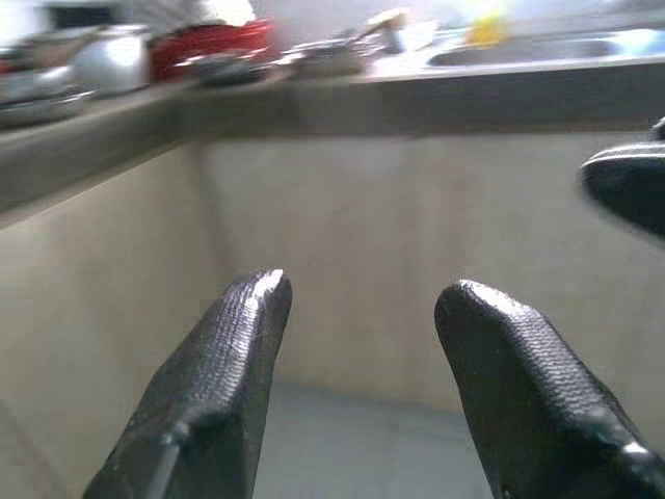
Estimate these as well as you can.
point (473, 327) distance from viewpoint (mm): 86
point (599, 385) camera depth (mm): 63
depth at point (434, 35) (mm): 1010
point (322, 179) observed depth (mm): 797
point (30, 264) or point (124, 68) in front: point (30, 264)
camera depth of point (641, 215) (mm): 170
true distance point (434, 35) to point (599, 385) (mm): 1104
